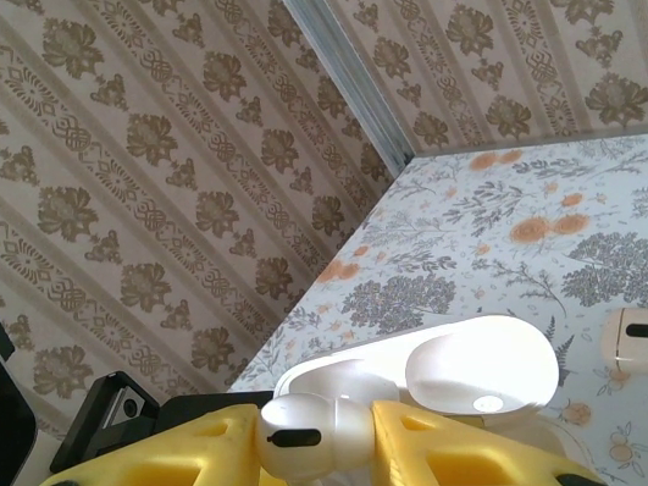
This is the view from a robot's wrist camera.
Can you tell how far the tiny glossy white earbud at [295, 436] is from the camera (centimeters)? 8.0
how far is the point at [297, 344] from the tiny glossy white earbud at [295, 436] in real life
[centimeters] 53.9
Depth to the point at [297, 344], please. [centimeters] 60.9
